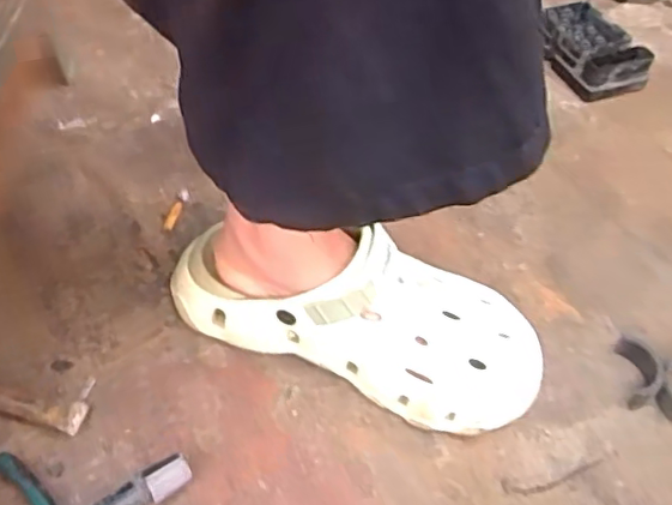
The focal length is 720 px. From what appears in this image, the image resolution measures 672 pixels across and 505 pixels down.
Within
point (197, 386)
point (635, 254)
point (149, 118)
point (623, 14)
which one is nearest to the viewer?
point (197, 386)

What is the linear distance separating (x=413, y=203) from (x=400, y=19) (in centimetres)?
10.8

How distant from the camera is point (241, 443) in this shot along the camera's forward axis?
1.582 feet

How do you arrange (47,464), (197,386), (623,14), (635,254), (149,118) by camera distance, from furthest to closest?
(623,14) > (149,118) > (635,254) > (197,386) > (47,464)

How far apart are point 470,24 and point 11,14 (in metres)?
0.467

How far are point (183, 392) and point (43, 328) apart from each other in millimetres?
119

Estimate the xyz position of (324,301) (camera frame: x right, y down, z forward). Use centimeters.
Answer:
(-0.8, 3.2, 46.3)

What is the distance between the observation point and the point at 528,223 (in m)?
0.645

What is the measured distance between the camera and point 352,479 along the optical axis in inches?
18.63

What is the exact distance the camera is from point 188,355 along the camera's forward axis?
523mm

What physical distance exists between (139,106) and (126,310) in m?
0.264

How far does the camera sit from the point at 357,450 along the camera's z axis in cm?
48.8

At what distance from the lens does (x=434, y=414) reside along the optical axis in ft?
1.574

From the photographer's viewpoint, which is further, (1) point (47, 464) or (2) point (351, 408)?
(2) point (351, 408)

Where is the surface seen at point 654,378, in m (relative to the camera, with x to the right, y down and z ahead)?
(0.227, 0.090, 0.523)

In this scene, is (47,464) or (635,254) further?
(635,254)

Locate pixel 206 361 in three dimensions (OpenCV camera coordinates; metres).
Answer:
(-0.095, 0.079, 0.522)

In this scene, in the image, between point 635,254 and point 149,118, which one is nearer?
point 635,254

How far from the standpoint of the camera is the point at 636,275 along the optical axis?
619 millimetres

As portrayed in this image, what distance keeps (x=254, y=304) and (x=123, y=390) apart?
109 mm

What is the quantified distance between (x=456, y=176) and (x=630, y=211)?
381 millimetres

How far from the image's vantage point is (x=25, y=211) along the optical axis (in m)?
0.601

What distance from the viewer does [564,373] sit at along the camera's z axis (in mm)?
539
